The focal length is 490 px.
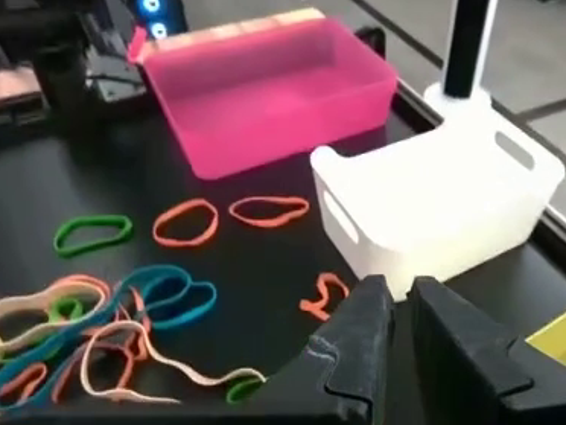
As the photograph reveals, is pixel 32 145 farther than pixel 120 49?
No

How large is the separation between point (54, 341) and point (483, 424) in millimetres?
401

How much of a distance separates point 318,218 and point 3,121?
0.394m

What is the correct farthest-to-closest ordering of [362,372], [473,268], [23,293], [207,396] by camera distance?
[23,293], [473,268], [207,396], [362,372]

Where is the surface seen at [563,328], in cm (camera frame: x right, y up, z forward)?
(19.9, -8.2, 32.3)

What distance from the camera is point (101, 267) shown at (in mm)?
471

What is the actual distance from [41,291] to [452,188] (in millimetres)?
390

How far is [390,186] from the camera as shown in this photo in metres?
0.482

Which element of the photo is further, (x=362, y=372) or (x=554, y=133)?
(x=554, y=133)

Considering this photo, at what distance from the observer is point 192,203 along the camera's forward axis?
0.518m

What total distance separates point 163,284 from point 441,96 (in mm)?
1854

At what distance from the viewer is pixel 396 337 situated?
38.8 centimetres

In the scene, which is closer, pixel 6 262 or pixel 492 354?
pixel 492 354

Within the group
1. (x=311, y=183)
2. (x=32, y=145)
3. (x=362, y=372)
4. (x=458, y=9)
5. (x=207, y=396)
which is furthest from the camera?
(x=458, y=9)

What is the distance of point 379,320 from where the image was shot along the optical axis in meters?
0.080

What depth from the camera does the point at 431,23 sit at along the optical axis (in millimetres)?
2670

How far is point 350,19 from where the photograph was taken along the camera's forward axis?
2.760 metres

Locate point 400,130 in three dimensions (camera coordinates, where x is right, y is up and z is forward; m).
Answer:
(0.144, 0.100, 0.587)

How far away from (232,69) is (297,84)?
87mm

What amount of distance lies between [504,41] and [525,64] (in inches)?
10.08

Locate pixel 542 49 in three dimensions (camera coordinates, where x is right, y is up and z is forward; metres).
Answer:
(1.346, 0.850, 2.392)

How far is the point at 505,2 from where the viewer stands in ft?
9.295

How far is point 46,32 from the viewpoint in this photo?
1.867ft
